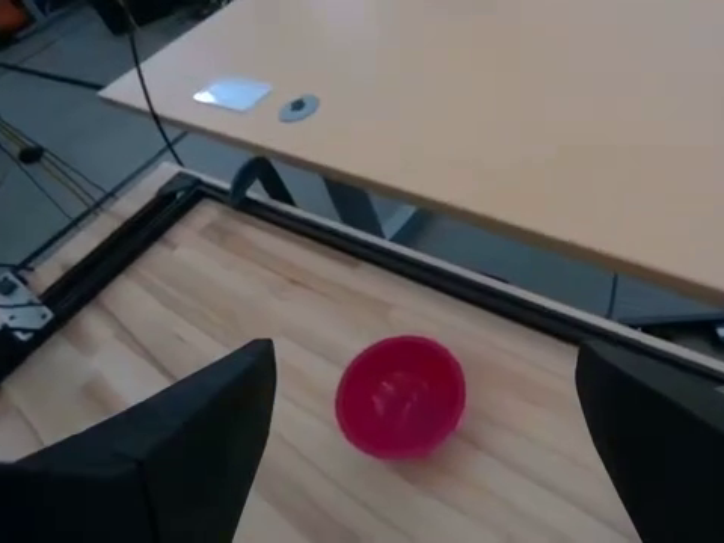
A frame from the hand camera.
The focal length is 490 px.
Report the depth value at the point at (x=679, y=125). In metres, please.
0.542
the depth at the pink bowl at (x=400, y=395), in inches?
18.3
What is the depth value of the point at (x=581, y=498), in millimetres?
375
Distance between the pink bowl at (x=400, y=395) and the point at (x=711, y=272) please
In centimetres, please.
29.9
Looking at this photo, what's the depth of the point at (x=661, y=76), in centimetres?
60.8
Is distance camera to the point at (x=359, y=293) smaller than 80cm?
yep
